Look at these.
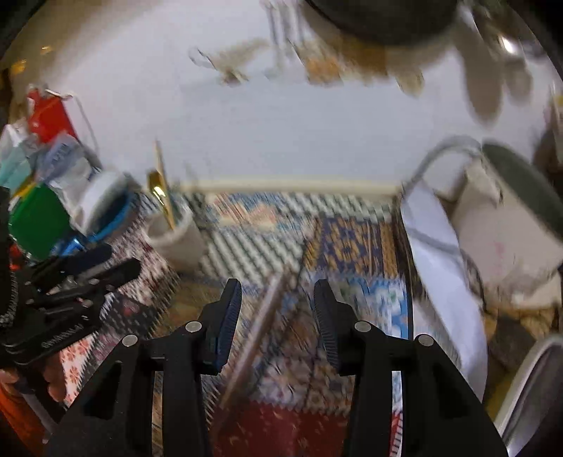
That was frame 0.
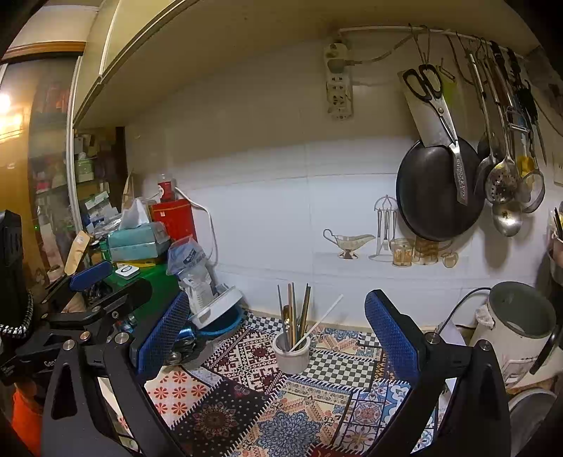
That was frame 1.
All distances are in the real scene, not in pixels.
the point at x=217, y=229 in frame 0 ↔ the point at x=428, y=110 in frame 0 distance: 45.3 centimeters
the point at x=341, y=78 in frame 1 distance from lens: 38.5 centimeters
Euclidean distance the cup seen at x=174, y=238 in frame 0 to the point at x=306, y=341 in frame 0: 24.1 centimeters
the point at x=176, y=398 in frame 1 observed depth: 38.0 centimeters
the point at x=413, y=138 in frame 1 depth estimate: 38.5 centimeters
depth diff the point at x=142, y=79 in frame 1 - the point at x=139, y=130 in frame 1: -32.3 centimeters
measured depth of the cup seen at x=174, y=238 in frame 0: 30.3 centimeters
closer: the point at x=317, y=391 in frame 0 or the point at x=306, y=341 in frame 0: the point at x=317, y=391 in frame 0
